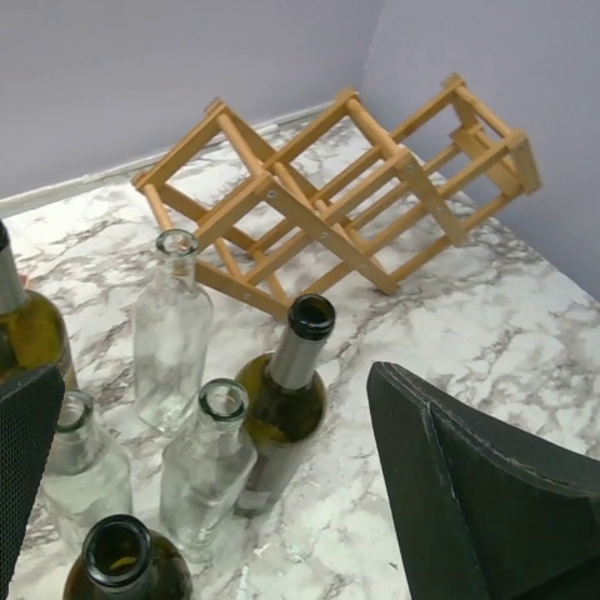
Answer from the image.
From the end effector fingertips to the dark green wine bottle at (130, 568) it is 12.0 cm.
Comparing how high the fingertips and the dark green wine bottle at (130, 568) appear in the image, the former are higher.
